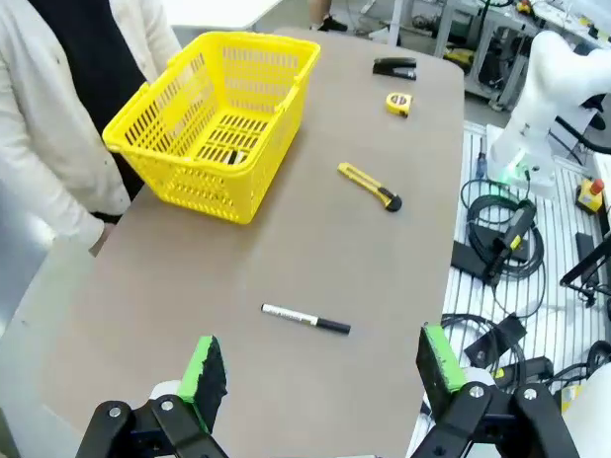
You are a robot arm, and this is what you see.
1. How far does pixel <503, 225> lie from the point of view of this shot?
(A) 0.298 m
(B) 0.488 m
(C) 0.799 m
(C)
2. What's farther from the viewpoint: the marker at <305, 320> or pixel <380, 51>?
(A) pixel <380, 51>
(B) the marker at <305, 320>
(A)
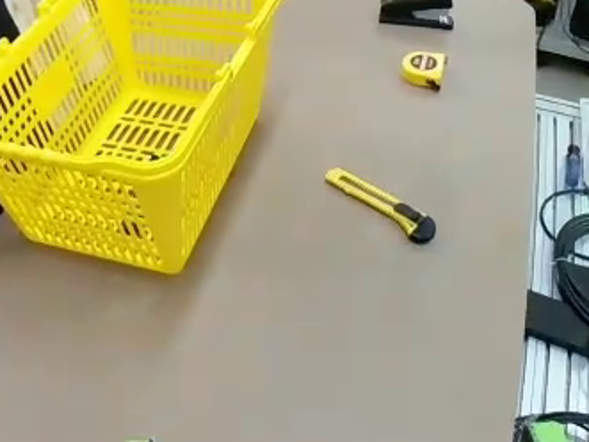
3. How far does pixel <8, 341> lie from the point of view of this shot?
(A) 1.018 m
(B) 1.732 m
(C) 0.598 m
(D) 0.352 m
(C)
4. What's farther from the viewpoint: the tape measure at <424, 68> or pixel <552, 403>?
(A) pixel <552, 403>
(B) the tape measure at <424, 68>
(B)
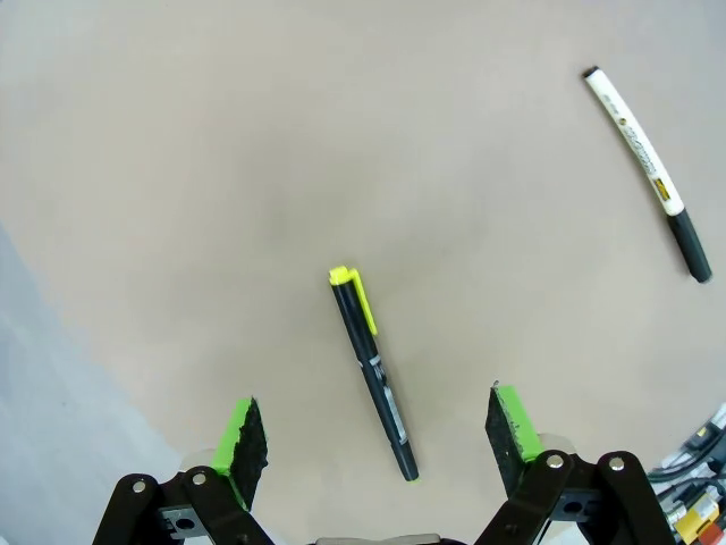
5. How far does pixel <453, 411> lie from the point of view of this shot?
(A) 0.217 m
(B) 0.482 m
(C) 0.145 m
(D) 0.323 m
(A)
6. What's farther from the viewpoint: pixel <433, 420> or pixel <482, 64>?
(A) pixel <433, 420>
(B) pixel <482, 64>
(A)
